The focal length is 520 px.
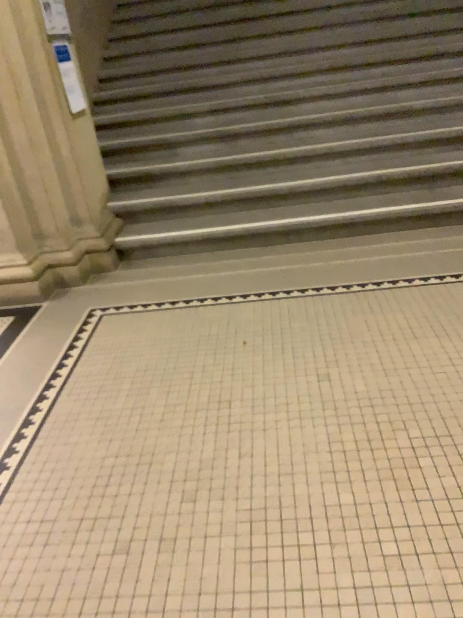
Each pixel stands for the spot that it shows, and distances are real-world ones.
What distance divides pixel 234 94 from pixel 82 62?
1.34m

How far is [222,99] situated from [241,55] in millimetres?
557

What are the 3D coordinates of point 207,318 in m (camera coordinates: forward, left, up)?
(2.66, 0.12, -0.08)

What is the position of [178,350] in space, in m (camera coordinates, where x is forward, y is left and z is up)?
(2.44, 0.25, -0.23)

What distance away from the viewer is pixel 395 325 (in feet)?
7.74

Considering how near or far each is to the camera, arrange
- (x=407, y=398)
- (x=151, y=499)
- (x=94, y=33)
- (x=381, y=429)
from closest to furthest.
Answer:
(x=151, y=499), (x=381, y=429), (x=407, y=398), (x=94, y=33)

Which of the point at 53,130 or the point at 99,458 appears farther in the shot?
the point at 53,130

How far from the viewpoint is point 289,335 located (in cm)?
243

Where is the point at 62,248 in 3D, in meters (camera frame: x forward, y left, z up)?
(3.25, 1.05, 0.34)

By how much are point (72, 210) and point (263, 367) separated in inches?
69.9

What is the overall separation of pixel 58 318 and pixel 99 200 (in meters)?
0.97

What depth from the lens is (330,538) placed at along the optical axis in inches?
56.9

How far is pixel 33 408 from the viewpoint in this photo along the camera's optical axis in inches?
85.4

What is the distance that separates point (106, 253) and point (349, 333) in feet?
5.95

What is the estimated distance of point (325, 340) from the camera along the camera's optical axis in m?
2.35

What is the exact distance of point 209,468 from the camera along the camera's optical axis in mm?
1743

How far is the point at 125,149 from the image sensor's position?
4148 mm

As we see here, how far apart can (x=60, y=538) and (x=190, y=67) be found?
4155 mm

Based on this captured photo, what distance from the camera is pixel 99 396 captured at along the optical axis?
86.2 inches

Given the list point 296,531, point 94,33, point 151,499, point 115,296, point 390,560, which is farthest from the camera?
point 94,33

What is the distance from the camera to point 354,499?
1.55 meters

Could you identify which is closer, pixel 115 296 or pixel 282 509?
pixel 282 509

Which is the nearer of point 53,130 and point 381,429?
point 381,429
